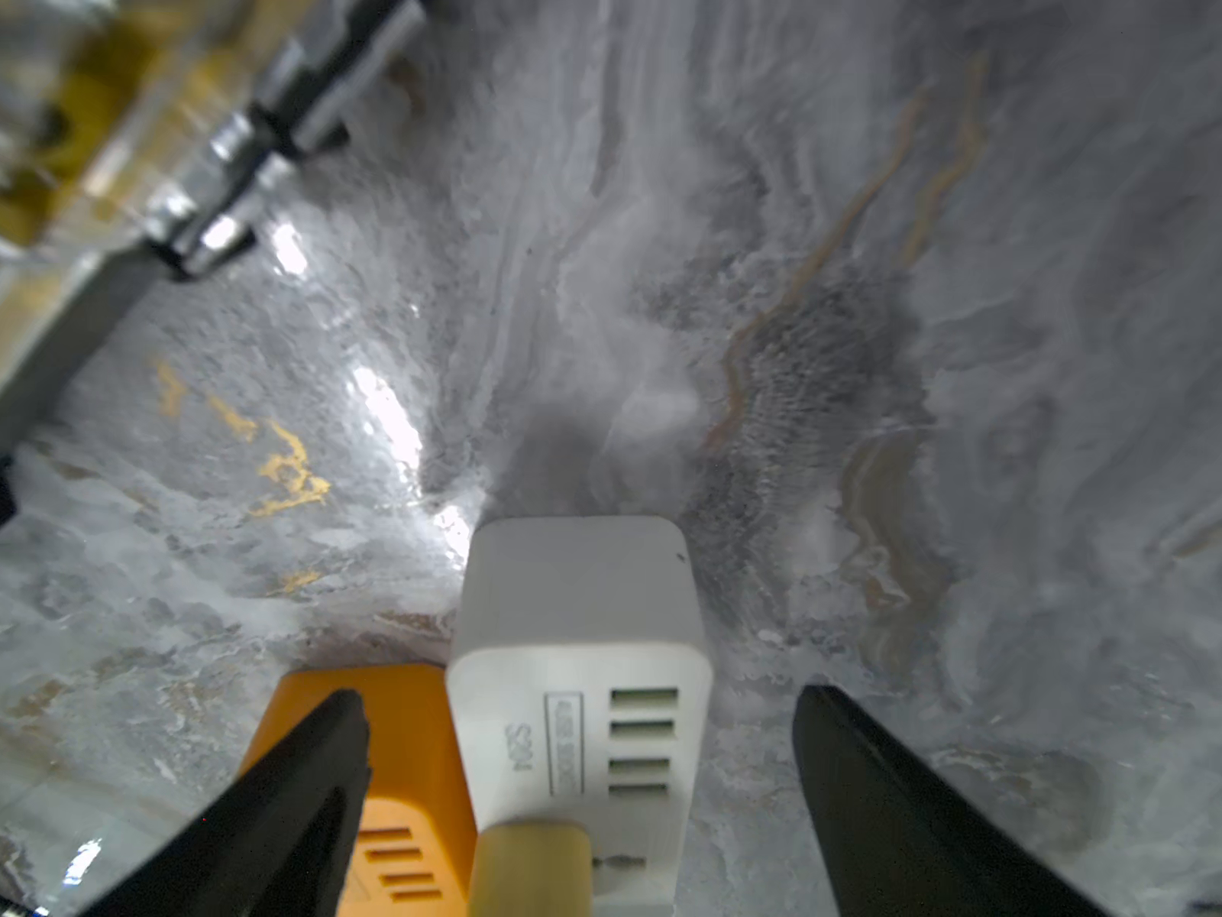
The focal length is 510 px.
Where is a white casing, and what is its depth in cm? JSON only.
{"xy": [579, 622], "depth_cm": 9.2}
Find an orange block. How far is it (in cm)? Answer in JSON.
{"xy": [416, 829], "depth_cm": 11.5}
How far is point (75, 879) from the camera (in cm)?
19.3
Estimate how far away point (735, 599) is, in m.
0.127
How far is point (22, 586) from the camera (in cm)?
12.0
